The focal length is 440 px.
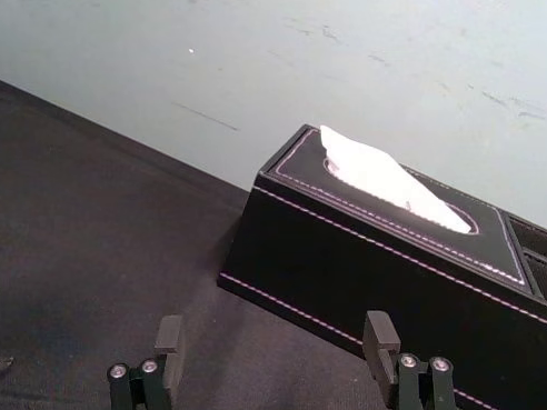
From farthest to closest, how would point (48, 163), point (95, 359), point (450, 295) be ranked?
point (48, 163) > point (450, 295) > point (95, 359)

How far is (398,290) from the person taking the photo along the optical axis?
27.0 cm

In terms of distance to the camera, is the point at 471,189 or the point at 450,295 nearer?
the point at 450,295

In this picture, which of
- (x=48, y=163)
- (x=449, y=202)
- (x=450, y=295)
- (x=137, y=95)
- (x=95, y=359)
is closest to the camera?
(x=95, y=359)

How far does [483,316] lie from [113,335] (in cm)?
21.5

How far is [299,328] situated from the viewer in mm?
304

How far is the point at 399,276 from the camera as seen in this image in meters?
0.266

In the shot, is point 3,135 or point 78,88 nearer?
point 3,135

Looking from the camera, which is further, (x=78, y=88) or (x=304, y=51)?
(x=78, y=88)

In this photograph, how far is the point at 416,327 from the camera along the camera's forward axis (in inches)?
10.91

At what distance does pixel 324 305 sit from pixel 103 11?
622mm

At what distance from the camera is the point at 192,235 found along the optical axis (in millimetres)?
352

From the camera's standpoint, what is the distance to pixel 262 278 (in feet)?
0.976

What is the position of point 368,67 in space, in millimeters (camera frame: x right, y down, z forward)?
(128, -187, 605)

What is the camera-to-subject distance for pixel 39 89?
78.0cm

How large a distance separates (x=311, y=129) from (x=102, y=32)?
50.4cm

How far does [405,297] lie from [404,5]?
17.08 inches

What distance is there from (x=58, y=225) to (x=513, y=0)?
0.551 m

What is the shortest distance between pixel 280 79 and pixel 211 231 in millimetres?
355

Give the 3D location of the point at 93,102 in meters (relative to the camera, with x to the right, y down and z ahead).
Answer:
(-0.318, -0.181, 0.757)

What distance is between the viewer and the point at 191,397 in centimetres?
23.1

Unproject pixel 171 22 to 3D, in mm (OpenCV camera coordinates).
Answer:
(-155, -277, 660)

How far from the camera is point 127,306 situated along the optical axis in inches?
10.51
